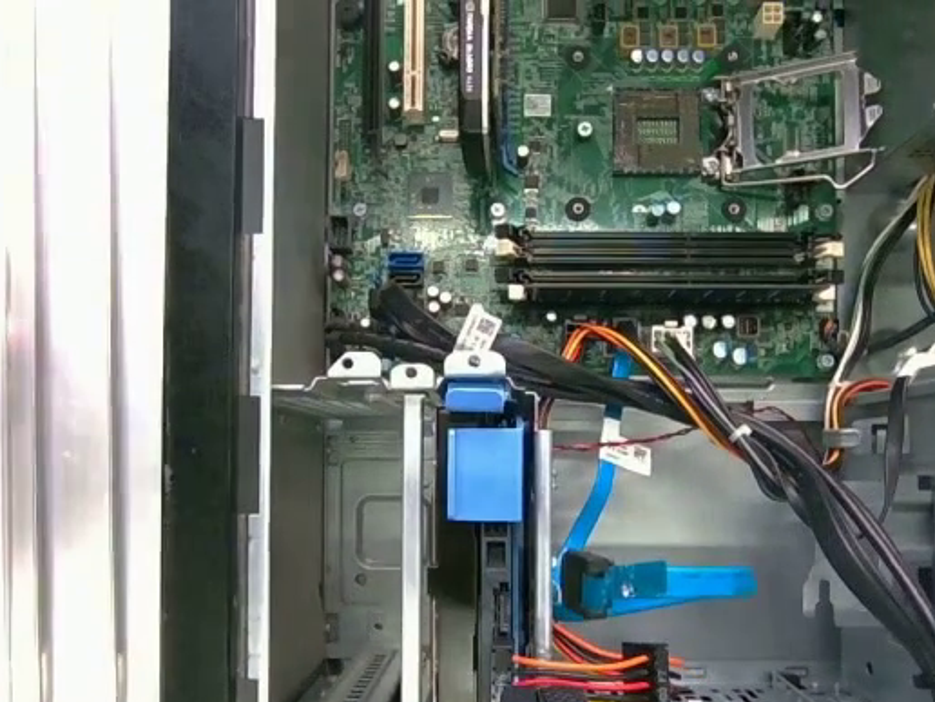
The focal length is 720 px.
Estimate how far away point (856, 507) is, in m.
0.262
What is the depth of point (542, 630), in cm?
21.1
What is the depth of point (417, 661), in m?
0.205
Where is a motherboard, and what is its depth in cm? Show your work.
Location: (526, 146)
Edge pixels: (333, 186), (835, 189)
Apparent size = sqrt((835 - 333)^2 + (189 - 186)^2) = 502 px
Actual size ≈ 24.0 cm
Distance from the camera = focal length * actual size / apparent size = 720 * 24.0 / 502 = 34.4 cm
